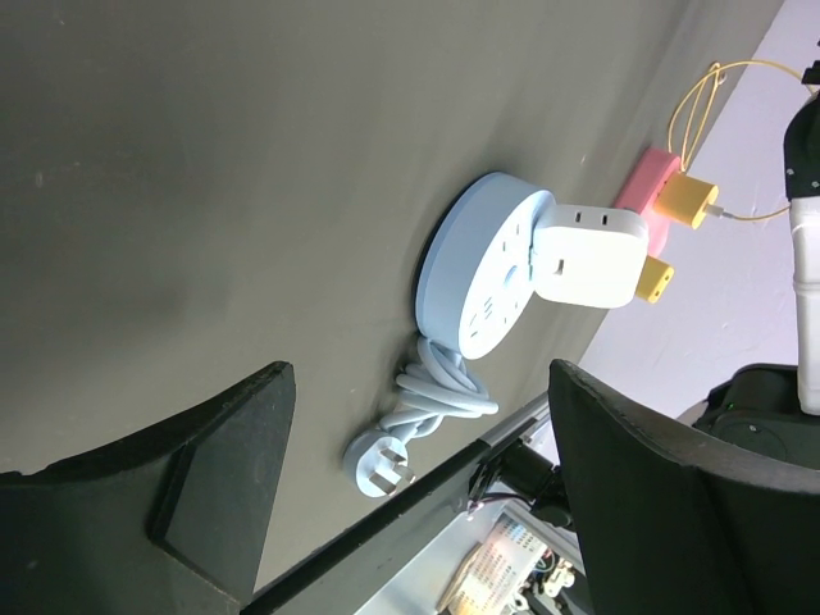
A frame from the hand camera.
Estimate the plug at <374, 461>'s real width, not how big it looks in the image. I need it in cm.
3.7 cm
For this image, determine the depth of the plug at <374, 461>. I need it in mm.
288 mm
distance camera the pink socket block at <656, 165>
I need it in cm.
48.8 cm
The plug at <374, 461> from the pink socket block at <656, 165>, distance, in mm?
400 mm
